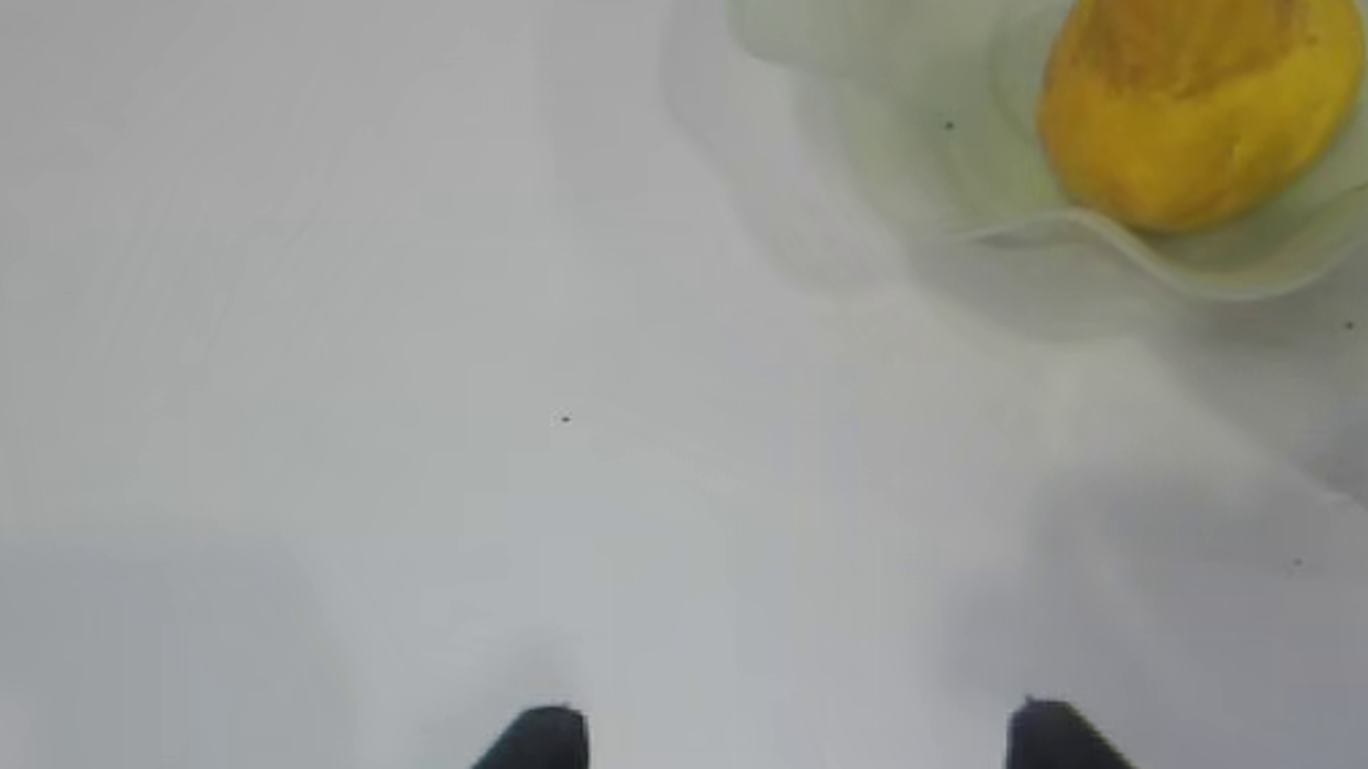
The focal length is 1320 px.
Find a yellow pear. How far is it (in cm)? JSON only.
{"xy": [1207, 63], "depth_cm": 28.4}
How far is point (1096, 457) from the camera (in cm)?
31.7
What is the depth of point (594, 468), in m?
0.336
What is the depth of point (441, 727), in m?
0.312
